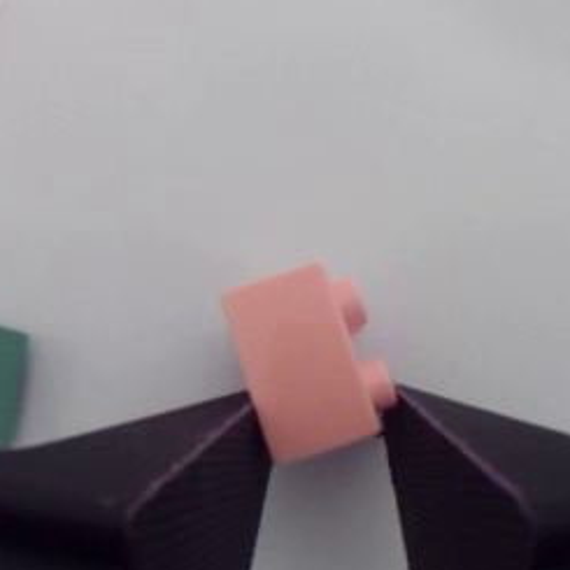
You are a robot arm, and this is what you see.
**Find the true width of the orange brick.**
Maybe 2.0 cm.

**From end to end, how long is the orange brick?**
Around 3.2 cm, longest side.

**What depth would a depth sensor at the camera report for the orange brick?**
Somewhere near 8.8 cm.

